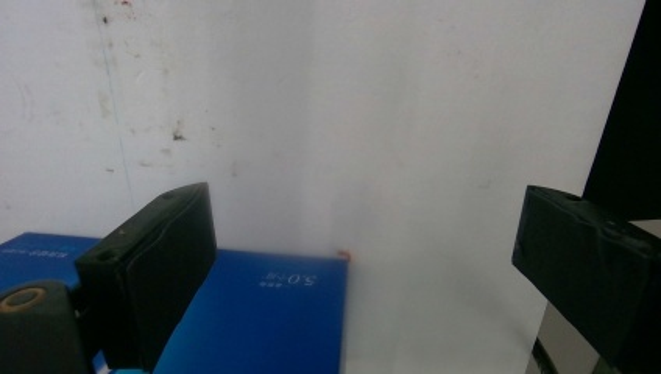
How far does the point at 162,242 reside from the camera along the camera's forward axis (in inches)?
2.79

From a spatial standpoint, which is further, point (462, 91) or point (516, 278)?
point (516, 278)

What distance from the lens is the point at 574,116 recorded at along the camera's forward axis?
0.193m

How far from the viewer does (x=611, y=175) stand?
310 millimetres

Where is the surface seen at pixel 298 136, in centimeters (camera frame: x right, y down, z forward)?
(-2.0, -3.2, 20.9)

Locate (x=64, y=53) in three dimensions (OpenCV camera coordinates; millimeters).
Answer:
(-162, -81, 204)

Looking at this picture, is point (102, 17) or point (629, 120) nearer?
point (102, 17)

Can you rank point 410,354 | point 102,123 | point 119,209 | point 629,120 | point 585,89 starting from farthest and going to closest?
point 629,120
point 410,354
point 119,209
point 102,123
point 585,89

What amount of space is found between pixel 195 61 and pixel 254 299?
5.64 inches

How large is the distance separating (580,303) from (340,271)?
15.8 centimetres

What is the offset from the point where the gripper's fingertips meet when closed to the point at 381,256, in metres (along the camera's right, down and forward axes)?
(0.025, 0.040, 0.120)

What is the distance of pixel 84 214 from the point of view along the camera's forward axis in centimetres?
24.3

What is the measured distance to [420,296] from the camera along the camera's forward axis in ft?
0.795

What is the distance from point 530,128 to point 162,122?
0.737ft

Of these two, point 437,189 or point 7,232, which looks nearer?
point 437,189

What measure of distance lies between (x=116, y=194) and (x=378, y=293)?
0.198 metres

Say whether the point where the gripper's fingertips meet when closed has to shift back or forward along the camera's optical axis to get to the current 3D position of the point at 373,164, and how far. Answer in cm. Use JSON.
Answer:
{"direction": "forward", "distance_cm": 9.8}

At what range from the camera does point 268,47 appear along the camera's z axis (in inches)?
7.60

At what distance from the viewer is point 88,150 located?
0.225 metres

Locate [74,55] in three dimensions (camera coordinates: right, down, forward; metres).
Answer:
(-0.156, -0.080, 0.204)

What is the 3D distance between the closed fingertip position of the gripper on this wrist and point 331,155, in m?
0.102

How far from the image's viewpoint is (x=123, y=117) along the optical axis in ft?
0.705

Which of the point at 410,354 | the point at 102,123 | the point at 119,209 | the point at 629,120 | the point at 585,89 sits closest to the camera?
the point at 585,89

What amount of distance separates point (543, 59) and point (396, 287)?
168 mm

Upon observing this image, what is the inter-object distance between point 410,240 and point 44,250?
0.818 ft

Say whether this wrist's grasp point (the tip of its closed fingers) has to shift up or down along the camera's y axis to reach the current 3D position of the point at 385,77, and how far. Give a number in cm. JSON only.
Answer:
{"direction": "up", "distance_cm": 7.1}

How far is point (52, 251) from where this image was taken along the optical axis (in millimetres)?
228
